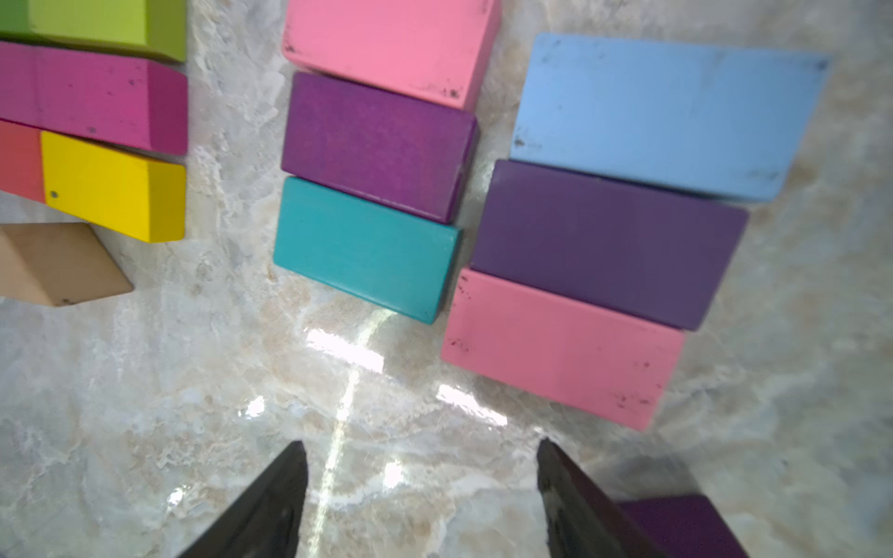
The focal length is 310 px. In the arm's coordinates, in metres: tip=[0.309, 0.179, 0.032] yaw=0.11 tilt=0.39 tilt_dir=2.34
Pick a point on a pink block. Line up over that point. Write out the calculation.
Pink block: pixel (590, 357)
Where the gripper would land: (444, 412)
Error right in the picture ≈ 0.044 m
Error up in the picture ≈ 0.032 m
Picture right, in the arm's axes = (cos(yaw), sin(yaw)) = (cos(0.11), sin(0.11)) = (0.994, 0.110)
Picture up, in the arm's axes = (-sin(yaw), cos(yaw)) = (-0.110, 0.994)
Move = error right · picture right + error up · picture up = 0.044 · (0.994, 0.110) + 0.032 · (-0.110, 0.994) = (0.040, 0.037) m
New position = tip + move = (0.309, 0.179) + (0.040, 0.037) = (0.349, 0.216) m
Length of the move = √(0.040² + 0.037²) = 0.054 m
Already lined up (within 0.02 m)? 0.054 ≥ 0.02, so no
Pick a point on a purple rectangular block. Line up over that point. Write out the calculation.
Purple rectangular block: pixel (630, 249)
Where the gripper would land: (444, 412)
Error right in the picture ≈ 0.051 m
Error up in the picture ≈ 0.060 m
Picture right, in the arm's axes = (cos(yaw), sin(yaw)) = (cos(0.11), sin(0.11)) = (0.994, 0.110)
Picture up, in the arm's axes = (-sin(yaw), cos(yaw)) = (-0.110, 0.994)
Move = error right · picture right + error up · picture up = 0.051 · (0.994, 0.110) + 0.060 · (-0.110, 0.994) = (0.044, 0.065) m
New position = tip + move = (0.309, 0.179) + (0.044, 0.065) = (0.353, 0.244) m
Length of the move = √(0.044² + 0.065²) = 0.078 m
Already lined up (within 0.02 m)? 0.078 ≥ 0.02, so no
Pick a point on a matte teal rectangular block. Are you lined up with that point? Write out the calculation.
Matte teal rectangular block: pixel (355, 245)
Where the gripper would land: (444, 412)
Error right in the picture ≈ -0.028 m
Error up in the picture ≈ 0.059 m
Picture right, in the arm's axes = (cos(yaw), sin(yaw)) = (cos(0.11), sin(0.11)) = (0.994, 0.110)
Picture up, in the arm's axes = (-sin(yaw), cos(yaw)) = (-0.110, 0.994)
Move = error right · picture right + error up · picture up = -0.028 · (0.994, 0.110) + 0.059 · (-0.110, 0.994) = (-0.034, 0.056) m
New position = tip + move = (0.309, 0.179) + (-0.034, 0.056) = (0.275, 0.235) m
Length of the move = √((-0.034)² + 0.056²) = 0.066 m
Lined up (within 0.02 m)? 0.066 ≥ 0.02, so no
